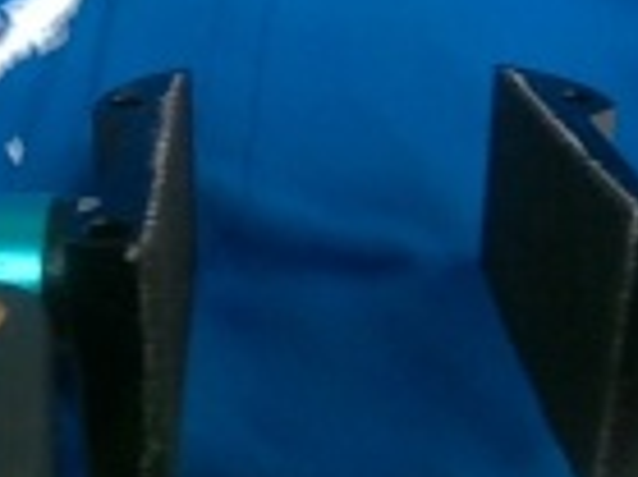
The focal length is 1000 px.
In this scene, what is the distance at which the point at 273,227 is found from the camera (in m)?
0.138

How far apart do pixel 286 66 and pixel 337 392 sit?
4.7 cm

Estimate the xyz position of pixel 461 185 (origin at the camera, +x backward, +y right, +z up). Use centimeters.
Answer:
(-14.5, 2.0, 0.8)

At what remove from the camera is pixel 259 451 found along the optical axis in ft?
0.423

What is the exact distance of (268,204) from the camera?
0.452 feet

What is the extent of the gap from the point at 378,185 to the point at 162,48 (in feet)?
0.122

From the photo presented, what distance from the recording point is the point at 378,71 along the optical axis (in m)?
0.146

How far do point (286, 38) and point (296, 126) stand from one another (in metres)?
0.014

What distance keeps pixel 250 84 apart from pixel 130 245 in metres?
0.069

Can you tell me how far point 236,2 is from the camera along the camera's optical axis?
14.4 centimetres

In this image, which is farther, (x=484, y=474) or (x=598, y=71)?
(x=598, y=71)

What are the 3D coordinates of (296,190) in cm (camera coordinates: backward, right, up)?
(-13.9, -0.3, 0.7)

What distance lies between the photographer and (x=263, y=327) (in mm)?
138

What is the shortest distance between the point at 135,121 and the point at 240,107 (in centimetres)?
4.7

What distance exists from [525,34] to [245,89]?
0.147 feet

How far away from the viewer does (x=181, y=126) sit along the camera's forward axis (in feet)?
0.330

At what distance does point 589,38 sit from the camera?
155 millimetres

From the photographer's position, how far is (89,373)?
0.081m

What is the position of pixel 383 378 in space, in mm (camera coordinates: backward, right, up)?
(-136, 8, -18)
